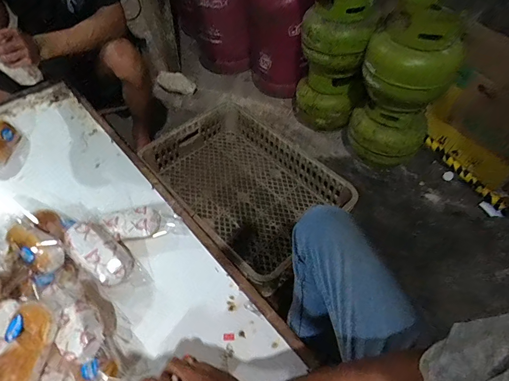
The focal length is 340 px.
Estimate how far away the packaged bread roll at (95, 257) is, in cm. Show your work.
Edge pixels: (68, 227), (126, 278)
True size ≈ 15.3 cm
Size in pixels = √((126 − 68)² + (278 − 227)²) = 77 px
Distance from the camera = focal length × true size / size in pixels = 340 × 15.3 / 77 = 67.6 cm
